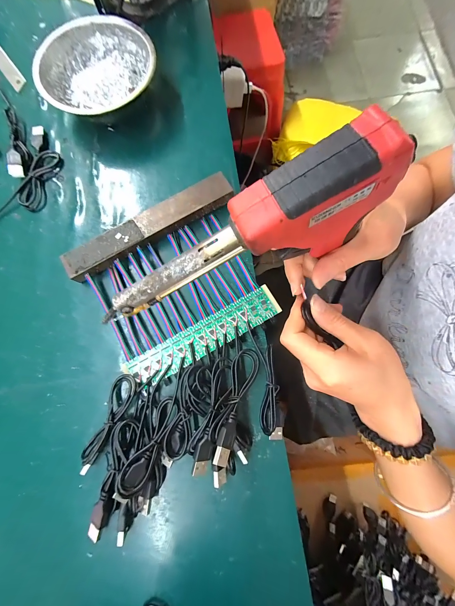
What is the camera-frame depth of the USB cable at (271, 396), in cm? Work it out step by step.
Opposite edges: (256, 334), (270, 440)
Real span across the view ≈ 10.0 cm
Span in pixels = sqrt((270 - 256)^2 + (440 - 334)^2) = 107 px
Focal length ≈ 230 px
Distance = focal length * real span / span in pixels = 230 * 10.0 / 107 = 21.5 cm
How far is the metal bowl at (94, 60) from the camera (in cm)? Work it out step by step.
Opposite edges: (31, 66), (156, 66)
Real span across the view ≈ 15.1 cm
Span in pixels = 156 - 31 = 125 px
Distance = focal length * real span / span in pixels = 230 * 15.1 / 125 = 27.8 cm
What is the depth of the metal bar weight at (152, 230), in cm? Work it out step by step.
Opposite edges: (66, 271), (229, 183)
Real span across the view ≈ 19.8 cm
Span in pixels = sqrt((229 - 66)^2 + (271 - 183)^2) = 185 px
Distance = focal length * real span / span in pixels = 230 * 19.8 / 185 = 24.6 cm
